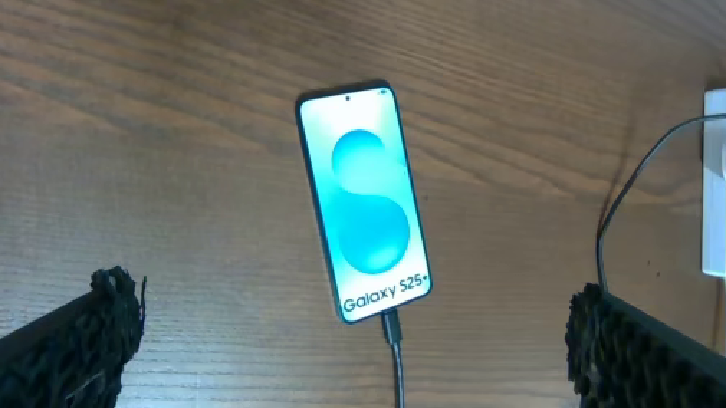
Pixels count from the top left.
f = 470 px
### What's the overall length of the phone (metres)? Answer in a sentence.
The overall length of the phone works out to 0.159 m.

### For this image, determine the depth of the phone. Use metres. Answer in a sentence.
The phone sits 0.322 m from the camera.

